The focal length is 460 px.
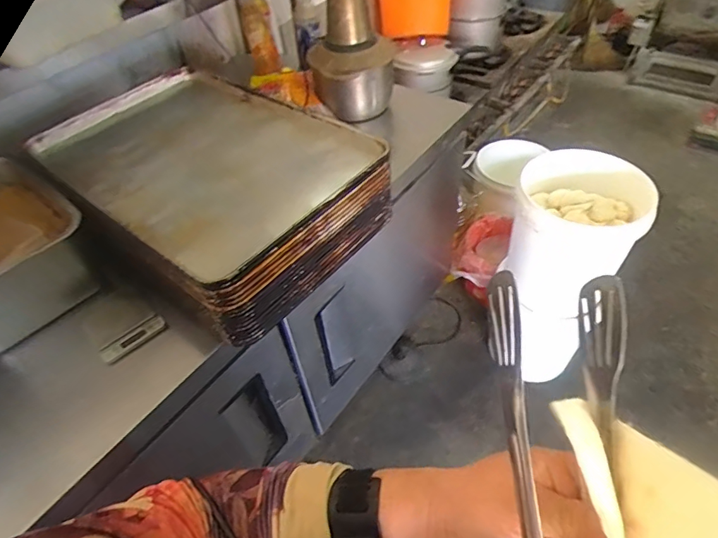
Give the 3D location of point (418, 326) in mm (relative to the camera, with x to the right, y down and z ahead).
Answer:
(223, 218, 1745)

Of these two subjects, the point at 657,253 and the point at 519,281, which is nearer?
the point at 519,281

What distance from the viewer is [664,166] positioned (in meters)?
2.250

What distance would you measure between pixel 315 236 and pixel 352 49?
59.3 centimetres

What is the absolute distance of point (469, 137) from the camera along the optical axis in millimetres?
2041

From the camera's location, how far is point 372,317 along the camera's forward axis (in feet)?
4.093

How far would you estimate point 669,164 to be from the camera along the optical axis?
2.262 m

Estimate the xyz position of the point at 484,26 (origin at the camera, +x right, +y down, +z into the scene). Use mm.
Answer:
(562, -1089, 2073)

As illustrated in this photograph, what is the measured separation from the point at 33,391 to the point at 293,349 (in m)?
0.452

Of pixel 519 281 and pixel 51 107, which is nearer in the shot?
pixel 51 107

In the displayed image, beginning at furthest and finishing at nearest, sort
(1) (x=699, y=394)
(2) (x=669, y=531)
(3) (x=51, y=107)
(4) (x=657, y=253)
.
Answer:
(4) (x=657, y=253) → (1) (x=699, y=394) → (3) (x=51, y=107) → (2) (x=669, y=531)

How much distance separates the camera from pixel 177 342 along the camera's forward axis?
2.637 feet

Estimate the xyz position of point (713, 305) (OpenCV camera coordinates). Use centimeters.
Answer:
(135.5, 14.1, 177.0)

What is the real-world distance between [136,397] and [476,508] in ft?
2.480

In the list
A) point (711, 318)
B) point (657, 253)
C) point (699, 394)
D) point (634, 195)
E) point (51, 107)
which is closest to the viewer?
point (51, 107)

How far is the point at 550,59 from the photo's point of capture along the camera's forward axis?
2454mm

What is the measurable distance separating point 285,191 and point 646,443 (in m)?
0.652

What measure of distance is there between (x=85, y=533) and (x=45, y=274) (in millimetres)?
581

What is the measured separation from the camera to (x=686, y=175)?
2.212m

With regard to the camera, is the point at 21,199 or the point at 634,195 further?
the point at 634,195

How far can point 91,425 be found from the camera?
84.2 cm

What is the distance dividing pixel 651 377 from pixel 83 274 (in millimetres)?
1622

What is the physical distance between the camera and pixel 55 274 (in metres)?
0.738
